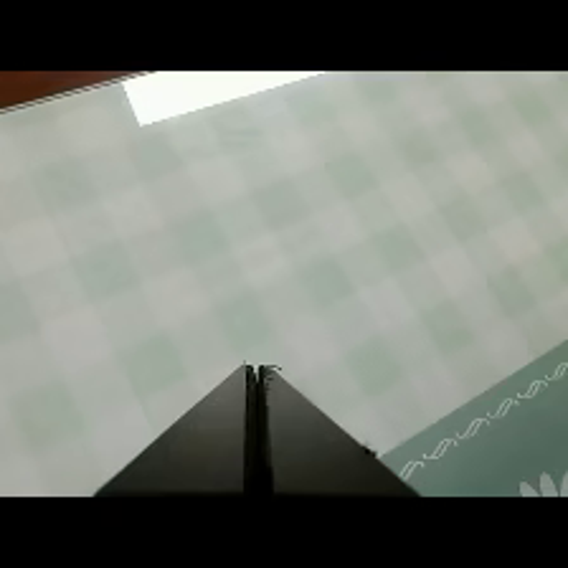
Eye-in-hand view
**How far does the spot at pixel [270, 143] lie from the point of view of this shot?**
20.6 inches

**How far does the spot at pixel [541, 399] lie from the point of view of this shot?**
19.8 inches

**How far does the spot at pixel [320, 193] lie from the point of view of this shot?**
20.4 inches

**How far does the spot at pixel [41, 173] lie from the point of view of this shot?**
18.2 inches

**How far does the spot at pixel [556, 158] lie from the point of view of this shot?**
23.7 inches

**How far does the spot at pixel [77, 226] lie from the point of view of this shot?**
17.9 inches

